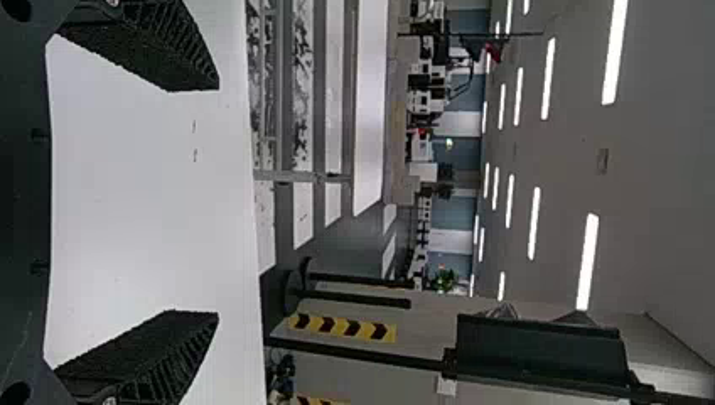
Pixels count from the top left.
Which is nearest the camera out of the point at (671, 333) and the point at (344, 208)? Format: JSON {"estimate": "point at (671, 333)"}
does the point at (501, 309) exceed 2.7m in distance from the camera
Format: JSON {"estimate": false}
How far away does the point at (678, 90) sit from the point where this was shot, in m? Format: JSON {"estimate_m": 2.66}
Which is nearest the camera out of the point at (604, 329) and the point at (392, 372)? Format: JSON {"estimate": "point at (604, 329)"}
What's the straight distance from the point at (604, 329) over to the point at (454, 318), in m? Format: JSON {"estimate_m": 1.21}
